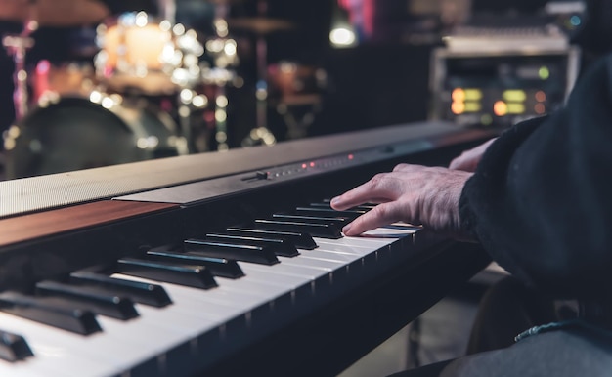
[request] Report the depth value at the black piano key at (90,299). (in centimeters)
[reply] It's 75.5 cm away.
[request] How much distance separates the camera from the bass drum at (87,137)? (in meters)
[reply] Maybe 2.615 m.
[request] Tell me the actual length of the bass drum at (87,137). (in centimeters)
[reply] Maybe 46.1 cm.
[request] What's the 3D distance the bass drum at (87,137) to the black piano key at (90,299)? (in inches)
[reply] I'd say 75.6 in.
